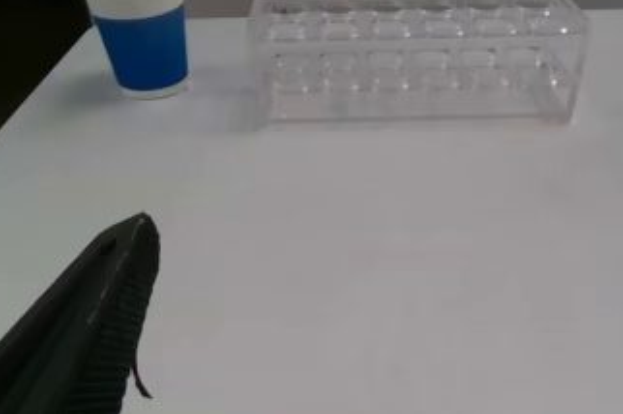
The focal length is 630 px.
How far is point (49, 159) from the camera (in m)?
0.44
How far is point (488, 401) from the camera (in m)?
0.28
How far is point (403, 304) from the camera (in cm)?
32.2
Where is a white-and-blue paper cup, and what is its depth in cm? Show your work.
Position in the image: (136, 10)
Endpoints: (102, 37), (185, 30)
Apparent size = sqrt((185 - 102)**2 + (37 - 30)**2) = 83 px
True size ~ 6.3 cm
Depth = focal length * true size / apparent size = 630 * 6.3 / 83 = 47.8 cm
